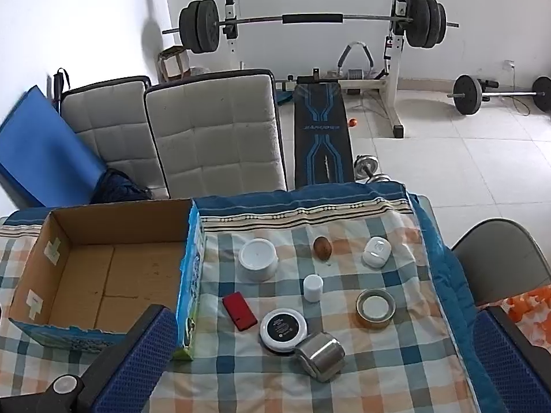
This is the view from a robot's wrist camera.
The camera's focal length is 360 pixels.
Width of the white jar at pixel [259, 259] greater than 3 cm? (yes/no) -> Yes.
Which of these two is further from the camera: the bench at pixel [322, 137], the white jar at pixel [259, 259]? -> bench
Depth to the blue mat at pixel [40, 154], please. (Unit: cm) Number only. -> 84.5
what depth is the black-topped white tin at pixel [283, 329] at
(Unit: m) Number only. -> 0.534
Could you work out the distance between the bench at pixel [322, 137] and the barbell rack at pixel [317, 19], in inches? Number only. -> 26.6
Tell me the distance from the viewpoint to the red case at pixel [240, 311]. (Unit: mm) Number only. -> 568
